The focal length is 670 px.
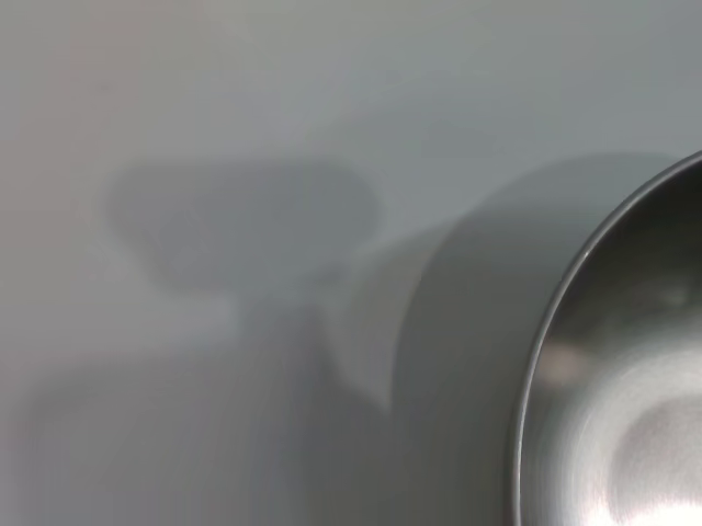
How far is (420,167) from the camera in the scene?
28.5 cm

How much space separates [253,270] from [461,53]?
140 millimetres

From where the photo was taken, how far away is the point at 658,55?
314 mm

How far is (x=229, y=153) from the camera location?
277 millimetres

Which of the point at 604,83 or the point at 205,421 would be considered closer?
the point at 205,421

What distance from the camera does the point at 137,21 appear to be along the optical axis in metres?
0.289

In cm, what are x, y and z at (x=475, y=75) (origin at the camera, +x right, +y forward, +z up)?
(5.9, 30.3, 8.6)

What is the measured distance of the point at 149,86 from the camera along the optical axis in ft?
0.925

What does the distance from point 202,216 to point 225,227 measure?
0.033 ft

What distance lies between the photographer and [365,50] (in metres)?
0.301

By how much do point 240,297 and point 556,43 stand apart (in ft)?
0.617

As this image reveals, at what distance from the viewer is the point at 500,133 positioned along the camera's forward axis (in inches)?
11.59

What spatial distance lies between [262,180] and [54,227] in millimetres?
82

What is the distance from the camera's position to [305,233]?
0.268 metres

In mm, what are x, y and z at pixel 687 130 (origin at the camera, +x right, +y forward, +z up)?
(153, 301, 60)

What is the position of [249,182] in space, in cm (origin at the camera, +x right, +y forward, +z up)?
(-3.9, 27.4, 3.4)

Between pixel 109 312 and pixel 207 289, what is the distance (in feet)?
0.120

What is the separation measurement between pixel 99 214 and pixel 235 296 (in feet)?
0.203

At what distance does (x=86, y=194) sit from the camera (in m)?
0.262
